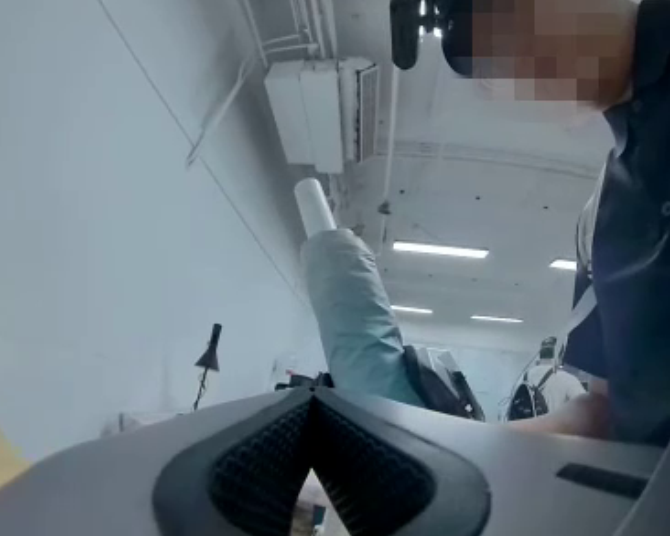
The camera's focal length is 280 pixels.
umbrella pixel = <350, 313>
